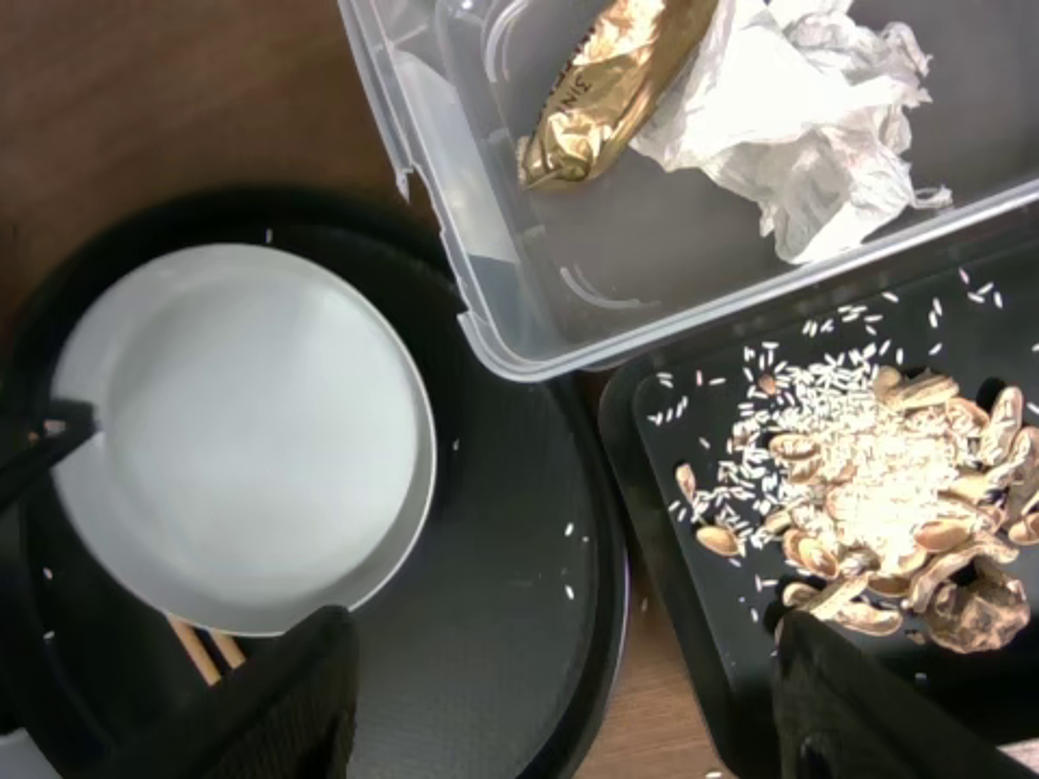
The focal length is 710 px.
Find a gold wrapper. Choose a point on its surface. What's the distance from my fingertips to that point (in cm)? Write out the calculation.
Where the fingertips would meet: at (559, 645), depth ~ 9.5 cm
Gold wrapper: at (622, 68), depth ~ 28.7 cm
Ahead = object depth - fingertip depth = 28.7 - 9.5 = 19.2 cm
Right of the fingertips ~ 2.5 cm
Down from the fingertips ~ -16.6 cm
Distance = sqrt(ahead**2 + right**2 + down**2) = sqrt(19.2**2 + 2.5**2 + (-16.6)**2) = 25.5 cm
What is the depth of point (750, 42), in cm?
24.8
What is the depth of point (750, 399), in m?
0.310
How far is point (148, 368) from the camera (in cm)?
36.9
